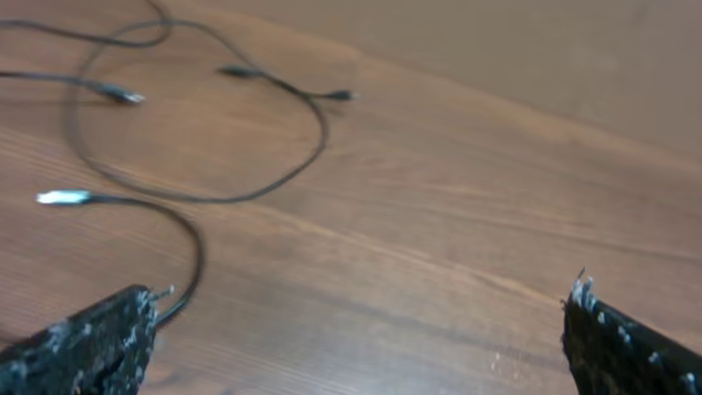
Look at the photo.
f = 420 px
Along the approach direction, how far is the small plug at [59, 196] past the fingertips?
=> roughly 23.6cm
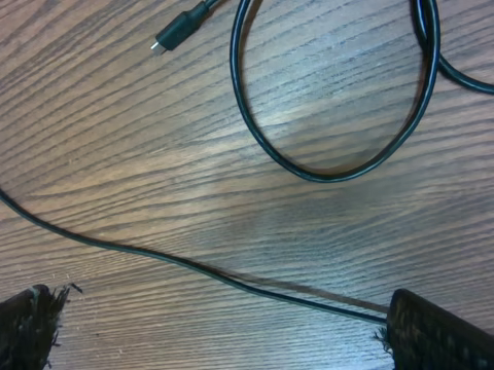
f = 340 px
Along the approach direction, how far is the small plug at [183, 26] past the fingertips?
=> roughly 13.9cm
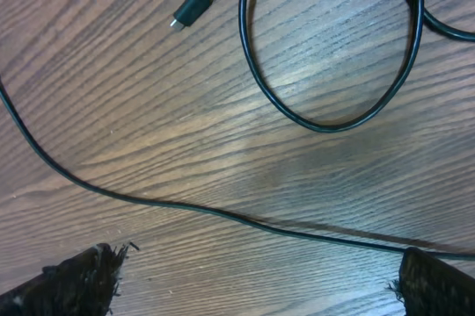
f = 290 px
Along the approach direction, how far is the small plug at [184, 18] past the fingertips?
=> roughly 13.7cm
